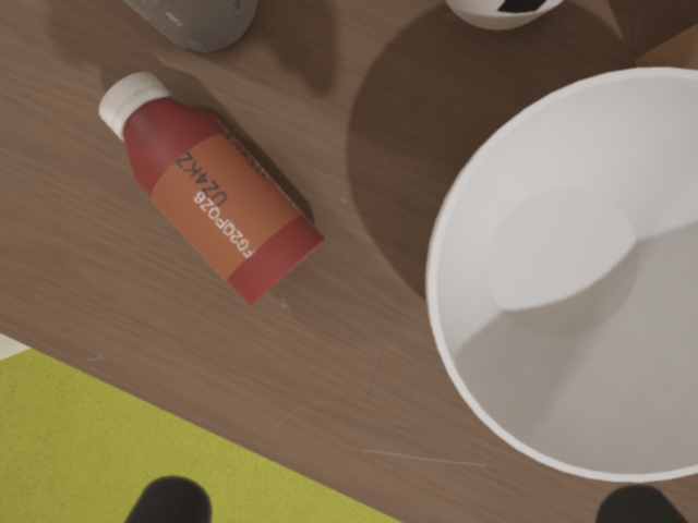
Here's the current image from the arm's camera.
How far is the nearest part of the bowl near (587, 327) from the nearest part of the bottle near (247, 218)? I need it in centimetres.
4.8 centimetres.
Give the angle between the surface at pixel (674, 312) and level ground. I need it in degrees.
48°.
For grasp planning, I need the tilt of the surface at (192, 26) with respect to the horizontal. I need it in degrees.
90°.
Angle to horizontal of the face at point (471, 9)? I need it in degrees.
82°.
